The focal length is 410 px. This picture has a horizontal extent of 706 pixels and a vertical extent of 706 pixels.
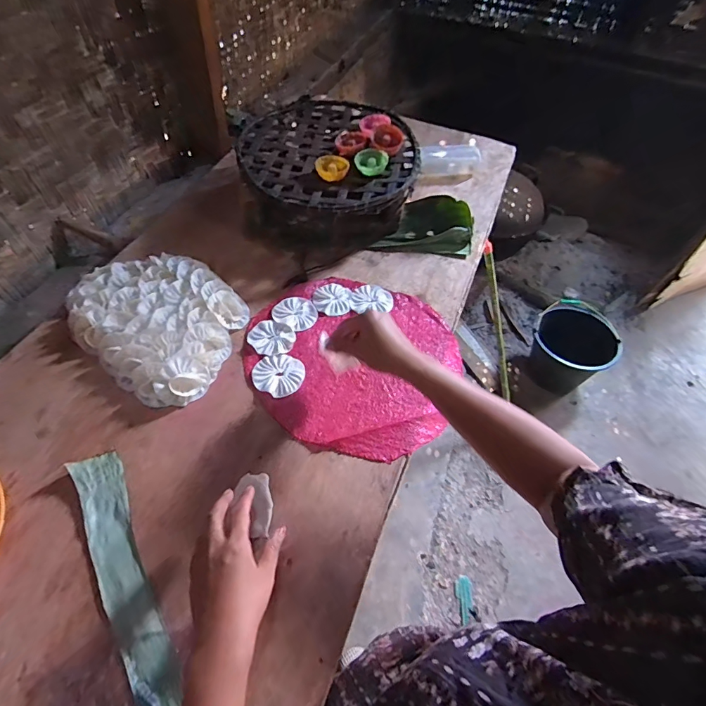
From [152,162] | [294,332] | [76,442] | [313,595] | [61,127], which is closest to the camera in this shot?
[313,595]

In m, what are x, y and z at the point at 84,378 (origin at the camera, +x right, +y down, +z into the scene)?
(-0.420, 0.040, 0.638)

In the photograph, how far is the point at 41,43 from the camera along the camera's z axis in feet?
2.321

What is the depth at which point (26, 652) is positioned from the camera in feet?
1.460

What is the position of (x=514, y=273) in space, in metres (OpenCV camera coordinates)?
(0.840, -0.412, 2.125)

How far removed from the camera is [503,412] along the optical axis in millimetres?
472

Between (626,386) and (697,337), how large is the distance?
2.040 ft

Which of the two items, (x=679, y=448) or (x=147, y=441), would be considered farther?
(x=679, y=448)

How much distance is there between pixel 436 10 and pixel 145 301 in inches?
81.14

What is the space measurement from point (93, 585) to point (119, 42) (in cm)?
97.9

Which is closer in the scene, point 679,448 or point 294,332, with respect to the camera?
point 294,332

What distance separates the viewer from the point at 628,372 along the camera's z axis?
183.2 centimetres

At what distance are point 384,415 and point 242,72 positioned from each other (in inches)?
45.18

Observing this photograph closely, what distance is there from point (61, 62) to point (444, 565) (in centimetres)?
162.5

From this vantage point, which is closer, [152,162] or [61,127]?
[61,127]

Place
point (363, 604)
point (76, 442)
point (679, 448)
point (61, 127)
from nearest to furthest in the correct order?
point (76, 442) → point (61, 127) → point (363, 604) → point (679, 448)

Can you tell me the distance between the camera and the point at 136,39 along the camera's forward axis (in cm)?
85.4

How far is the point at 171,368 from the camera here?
1.981 ft

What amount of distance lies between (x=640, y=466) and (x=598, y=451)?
16.3 centimetres

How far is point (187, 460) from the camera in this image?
0.575 meters

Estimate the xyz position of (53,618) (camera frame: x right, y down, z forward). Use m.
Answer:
(-0.340, 0.301, 0.463)

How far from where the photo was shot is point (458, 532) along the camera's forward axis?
1.429 metres

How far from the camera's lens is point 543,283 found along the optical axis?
210.2 cm
